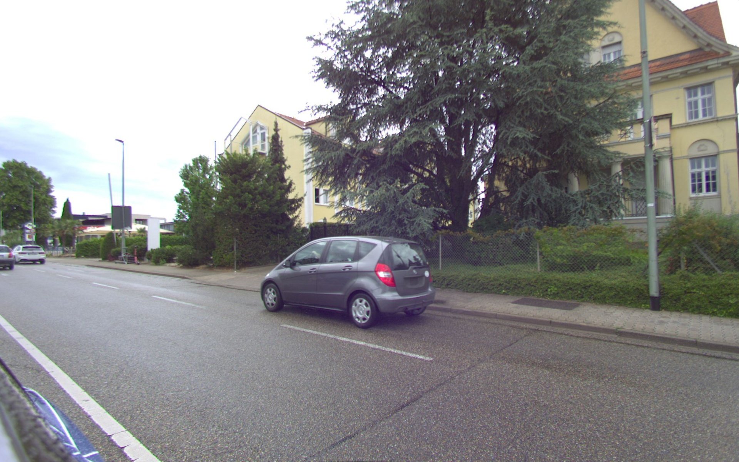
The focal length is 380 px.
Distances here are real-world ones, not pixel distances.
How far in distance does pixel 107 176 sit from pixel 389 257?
33.4 m

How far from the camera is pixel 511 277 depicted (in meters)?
9.57

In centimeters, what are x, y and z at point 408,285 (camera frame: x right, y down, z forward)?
(70, 84, 601)

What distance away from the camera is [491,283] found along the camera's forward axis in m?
9.89

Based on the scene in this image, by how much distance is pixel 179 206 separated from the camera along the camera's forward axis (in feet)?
149

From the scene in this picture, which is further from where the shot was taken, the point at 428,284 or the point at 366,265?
the point at 366,265

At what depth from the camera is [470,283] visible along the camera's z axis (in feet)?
22.1

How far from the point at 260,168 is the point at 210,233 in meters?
4.09

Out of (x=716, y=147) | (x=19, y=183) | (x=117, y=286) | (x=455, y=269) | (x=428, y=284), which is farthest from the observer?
(x=19, y=183)

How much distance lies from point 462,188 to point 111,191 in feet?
96.8

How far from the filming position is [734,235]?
24.7 feet

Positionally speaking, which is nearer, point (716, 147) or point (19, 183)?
point (716, 147)

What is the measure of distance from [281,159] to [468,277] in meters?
17.6

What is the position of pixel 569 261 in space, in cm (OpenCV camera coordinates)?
(527, 78, 985)

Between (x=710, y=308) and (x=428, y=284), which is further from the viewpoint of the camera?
(x=710, y=308)

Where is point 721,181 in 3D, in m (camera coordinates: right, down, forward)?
(15.96, -2.09, 17.17)

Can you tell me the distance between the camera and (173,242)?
1690 inches

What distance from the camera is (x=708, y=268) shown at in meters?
7.91

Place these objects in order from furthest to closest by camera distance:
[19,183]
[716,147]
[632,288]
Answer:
[19,183]
[716,147]
[632,288]

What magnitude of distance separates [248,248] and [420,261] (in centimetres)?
1438

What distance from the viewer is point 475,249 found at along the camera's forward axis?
520 inches

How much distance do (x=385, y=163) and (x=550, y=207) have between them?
20.2 ft

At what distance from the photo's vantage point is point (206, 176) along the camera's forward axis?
4728 centimetres
